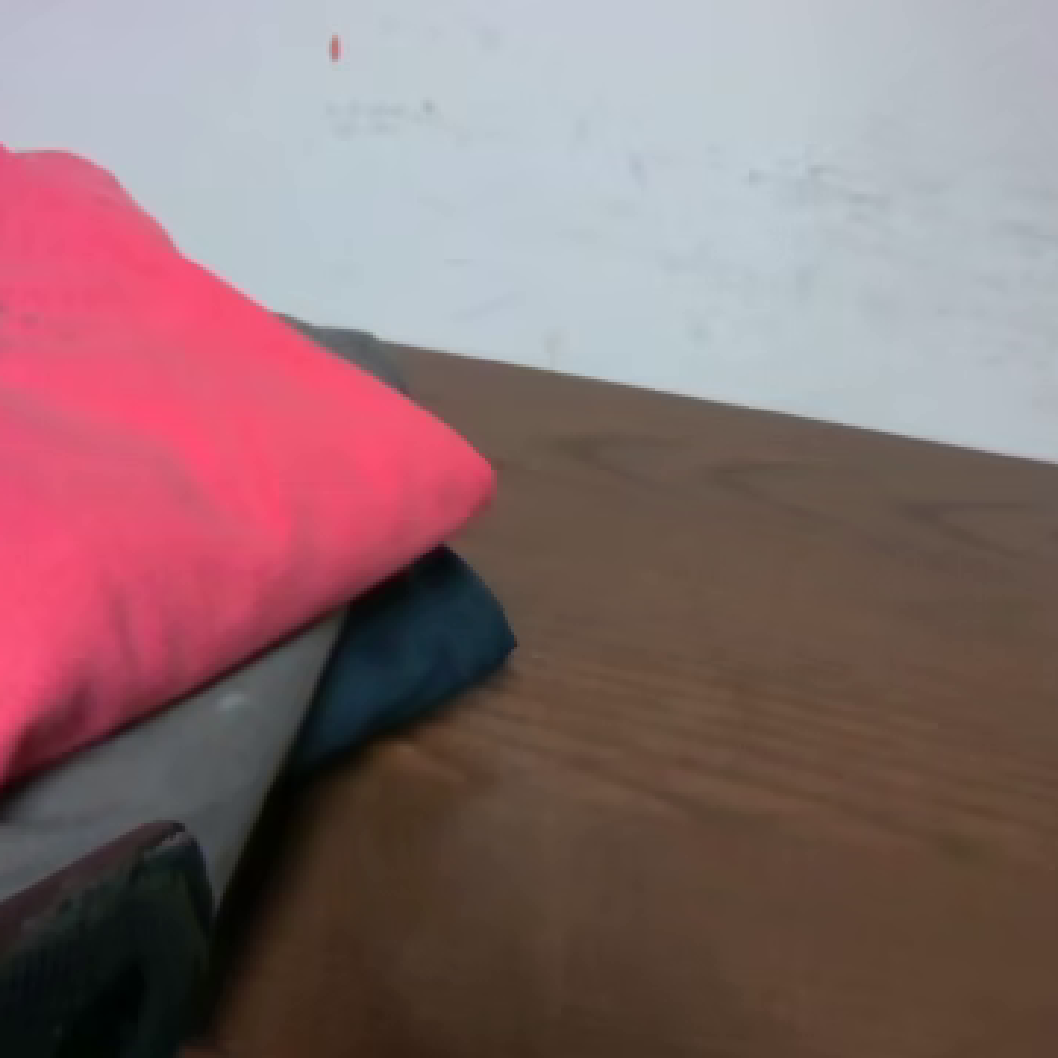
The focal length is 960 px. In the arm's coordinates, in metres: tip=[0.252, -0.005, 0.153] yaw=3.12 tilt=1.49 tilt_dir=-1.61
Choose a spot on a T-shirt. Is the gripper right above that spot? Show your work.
T-shirt: pixel (39, 442)
Where the gripper would land: below the image
Offset right in the image ≈ -0.144 m
Offset up in the image ≈ 0.145 m
Image right, in the arm's axes = (cos(yaw), sin(yaw)) = (cos(3.12), sin(3.12)) = (-1.000, 0.022)
Image up, in the arm's axes = (-sin(yaw), cos(yaw)) = (-0.022, -1.000)
Move = offset right * image right + offset up * image up = -0.144 * (-1.000, 0.022) + 0.145 * (-0.022, -1.000) = (0.141, -0.148) m
Target = tip + move = (0.252, -0.005) + (0.141, -0.148) = (0.393, -0.153) m
Distance to move = sqrt(0.141^2 + (-0.148)^2) = 0.204 m
Lined up (within 0.02 m)? 0.204 >= 0.02, so no
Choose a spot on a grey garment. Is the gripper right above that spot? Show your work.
Grey garment: pixel (157, 780)
Where the gripper would land: below the image
Offset right in the image ≈ -0.094 m
Offset up in the image ≈ 0.088 m
Image right, in the arm's axes = (cos(yaw), sin(yaw)) = (cos(3.12), sin(3.12)) = (-1.000, 0.022)
Image up, in the arm's axes = (-sin(yaw), cos(yaw)) = (-0.022, -1.000)
Move = offset right * image right + offset up * image up = -0.094 * (-1.000, 0.022) + 0.088 * (-0.022, -1.000) = (0.092, -0.090) m
Target = tip + move = (0.252, -0.005) + (0.092, -0.090) = (0.344, -0.095) m
Distance to move = sqrt(0.092^2 + (-0.090)^2) = 0.129 m
Lined up (within 0.02 m)? 0.129 >= 0.02, so no
